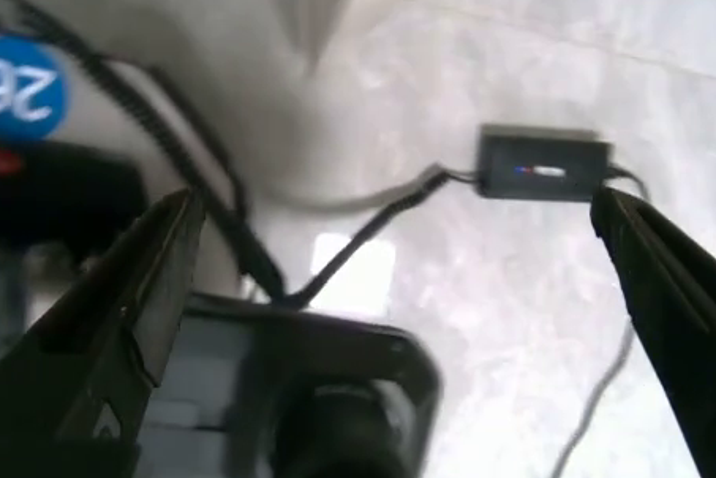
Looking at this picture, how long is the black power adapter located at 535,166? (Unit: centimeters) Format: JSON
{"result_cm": 21}
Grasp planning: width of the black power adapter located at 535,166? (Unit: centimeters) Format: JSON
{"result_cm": 10}
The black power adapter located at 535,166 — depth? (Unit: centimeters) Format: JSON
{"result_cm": 79}
